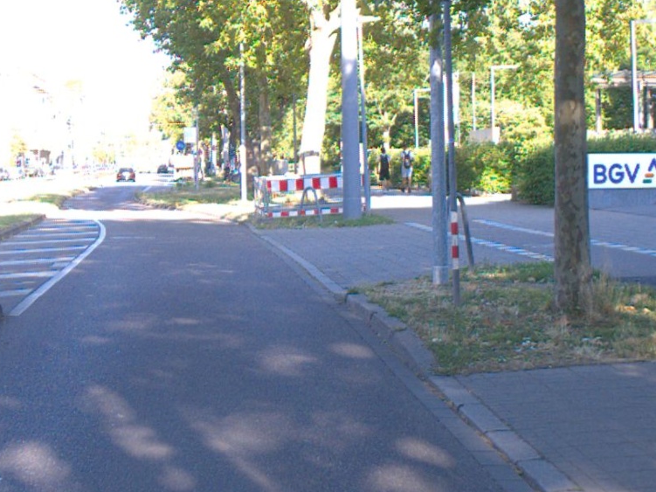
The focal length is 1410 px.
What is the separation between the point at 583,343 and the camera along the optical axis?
406 inches

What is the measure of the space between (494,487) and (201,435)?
66.4 inches

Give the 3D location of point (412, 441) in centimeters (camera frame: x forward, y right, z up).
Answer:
(751, 44, -97)

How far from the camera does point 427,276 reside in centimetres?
1664

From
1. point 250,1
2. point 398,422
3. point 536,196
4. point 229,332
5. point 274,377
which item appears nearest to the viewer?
point 398,422

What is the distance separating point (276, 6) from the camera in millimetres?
44124

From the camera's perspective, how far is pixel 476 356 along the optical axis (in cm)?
987

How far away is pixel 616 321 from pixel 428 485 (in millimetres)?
5390

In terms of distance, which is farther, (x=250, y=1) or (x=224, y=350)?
(x=250, y=1)

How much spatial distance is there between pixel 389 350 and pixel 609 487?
4.39 m

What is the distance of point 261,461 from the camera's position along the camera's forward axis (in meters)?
6.91

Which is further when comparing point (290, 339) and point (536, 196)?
point (536, 196)

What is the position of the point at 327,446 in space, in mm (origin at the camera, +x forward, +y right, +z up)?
(7266, -9, -963)

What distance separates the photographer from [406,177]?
55912 mm

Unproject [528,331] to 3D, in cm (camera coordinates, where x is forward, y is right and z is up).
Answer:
(1080, 149, -60)

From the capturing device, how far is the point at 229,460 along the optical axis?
7019 mm

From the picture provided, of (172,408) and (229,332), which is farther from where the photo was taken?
(229,332)

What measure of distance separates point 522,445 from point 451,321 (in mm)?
4266

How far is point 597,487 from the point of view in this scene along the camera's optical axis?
21.4 feet

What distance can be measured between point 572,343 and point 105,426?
13.0 ft

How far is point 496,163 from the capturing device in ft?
161

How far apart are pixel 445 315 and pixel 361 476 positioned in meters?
5.54

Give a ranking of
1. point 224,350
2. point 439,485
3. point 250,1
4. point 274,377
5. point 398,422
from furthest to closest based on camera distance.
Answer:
1. point 250,1
2. point 224,350
3. point 274,377
4. point 398,422
5. point 439,485
